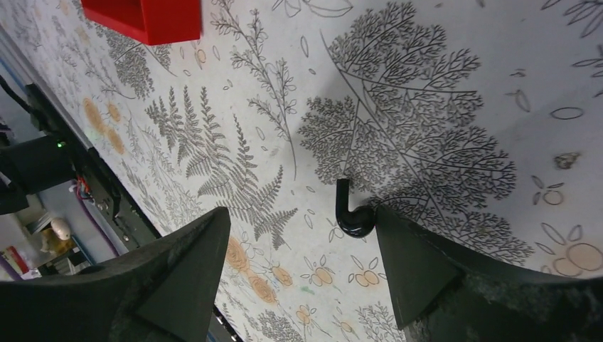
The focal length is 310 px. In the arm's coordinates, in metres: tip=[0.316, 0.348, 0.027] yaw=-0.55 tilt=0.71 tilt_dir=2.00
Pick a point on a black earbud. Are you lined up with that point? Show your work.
Black earbud: at (355, 221)
Where the gripper would land, going straight down: (329, 190)
Gap right in the image ≈ 0.020 m
Gap up in the image ≈ -0.006 m
Image right, in the arm's axes = (cos(yaw), sin(yaw)) = (cos(-0.55), sin(-0.55)) = (0.853, -0.523)
Image up, in the arm's axes = (-sin(yaw), cos(yaw)) = (0.523, 0.853)
Move = gap right × image right + gap up × image up = 0.020 × (0.853, -0.523) + (-0.006) × (0.523, 0.853) = (0.014, -0.016) m
Target = tip + move = (0.316, 0.348) + (0.014, -0.016) = (0.330, 0.332) m
Length of the move = √(0.014² + (-0.016)²) = 0.021 m
Lined up (within 0.02 m)? 0.021 ≥ 0.02, so no
